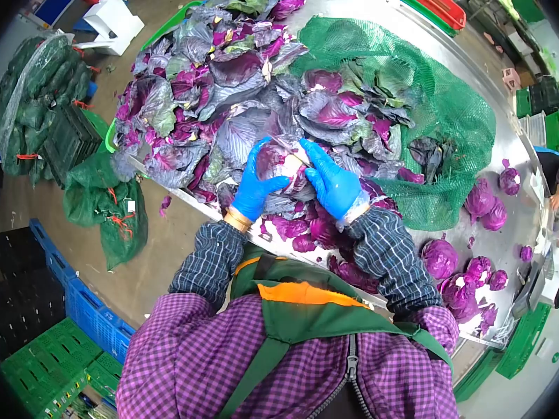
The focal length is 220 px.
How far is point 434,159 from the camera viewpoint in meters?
0.480

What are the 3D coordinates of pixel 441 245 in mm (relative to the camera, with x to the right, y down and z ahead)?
(448, 102, 465)

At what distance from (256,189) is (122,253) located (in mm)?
1239

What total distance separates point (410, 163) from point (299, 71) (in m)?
0.405

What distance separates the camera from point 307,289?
0.872 feet

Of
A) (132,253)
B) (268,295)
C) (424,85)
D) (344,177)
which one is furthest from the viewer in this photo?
(132,253)

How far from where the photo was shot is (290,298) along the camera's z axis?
244 millimetres

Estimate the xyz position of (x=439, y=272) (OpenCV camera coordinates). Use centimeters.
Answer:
(43.6, 17.4, 45.0)

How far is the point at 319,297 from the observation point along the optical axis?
25.4cm

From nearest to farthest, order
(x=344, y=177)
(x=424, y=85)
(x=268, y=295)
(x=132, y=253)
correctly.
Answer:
(x=268, y=295) < (x=344, y=177) < (x=424, y=85) < (x=132, y=253)

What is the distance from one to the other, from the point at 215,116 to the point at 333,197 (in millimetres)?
342

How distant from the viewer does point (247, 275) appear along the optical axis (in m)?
0.449

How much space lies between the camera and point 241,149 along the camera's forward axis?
0.528 m

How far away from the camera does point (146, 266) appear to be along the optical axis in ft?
4.402

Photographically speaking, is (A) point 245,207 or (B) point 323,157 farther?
(A) point 245,207

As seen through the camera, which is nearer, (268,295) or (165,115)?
(268,295)

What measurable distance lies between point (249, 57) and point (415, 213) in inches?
22.55

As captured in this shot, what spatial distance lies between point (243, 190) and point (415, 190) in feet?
1.357

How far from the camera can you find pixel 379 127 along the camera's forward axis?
18.76 inches

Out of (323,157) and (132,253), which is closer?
(323,157)

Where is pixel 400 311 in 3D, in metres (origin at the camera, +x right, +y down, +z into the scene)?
(0.202, 0.171, 0.288)

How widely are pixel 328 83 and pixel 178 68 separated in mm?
417

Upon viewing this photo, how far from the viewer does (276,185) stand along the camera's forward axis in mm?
357
